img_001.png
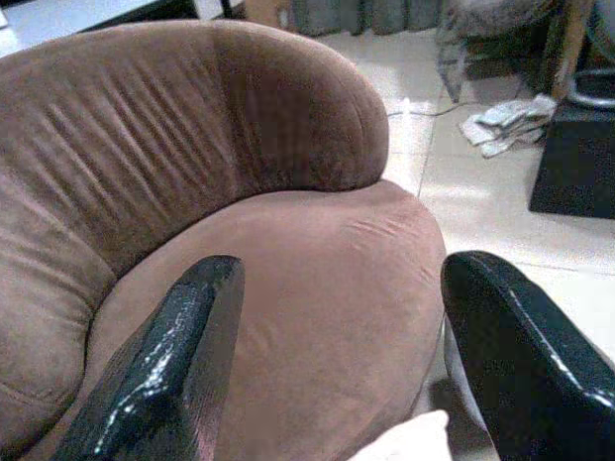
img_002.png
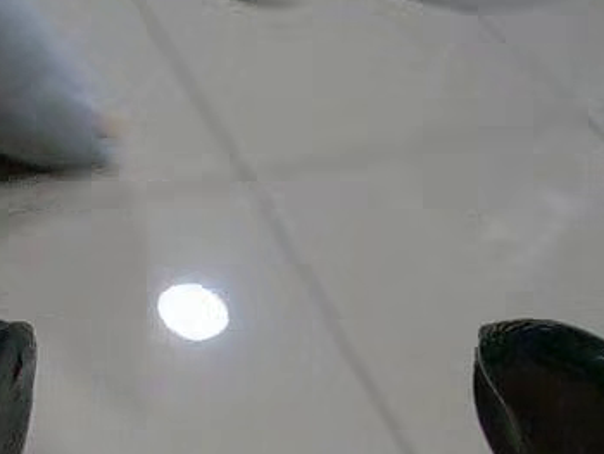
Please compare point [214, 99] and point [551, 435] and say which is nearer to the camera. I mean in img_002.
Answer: Point [551, 435].
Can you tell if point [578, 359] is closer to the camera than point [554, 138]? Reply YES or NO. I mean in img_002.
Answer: YES.
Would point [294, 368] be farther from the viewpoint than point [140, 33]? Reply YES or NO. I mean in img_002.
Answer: NO.
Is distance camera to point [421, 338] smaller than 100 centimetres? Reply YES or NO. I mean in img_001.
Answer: YES.
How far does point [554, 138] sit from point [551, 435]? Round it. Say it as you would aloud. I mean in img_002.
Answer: Ninety-nine centimetres.
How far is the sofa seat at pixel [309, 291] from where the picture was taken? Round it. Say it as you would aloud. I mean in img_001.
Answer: Sixty-three centimetres.
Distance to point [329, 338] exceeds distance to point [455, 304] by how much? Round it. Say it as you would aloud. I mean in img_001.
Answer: Forty-seven centimetres.
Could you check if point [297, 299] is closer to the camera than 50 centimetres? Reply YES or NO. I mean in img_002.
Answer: NO.
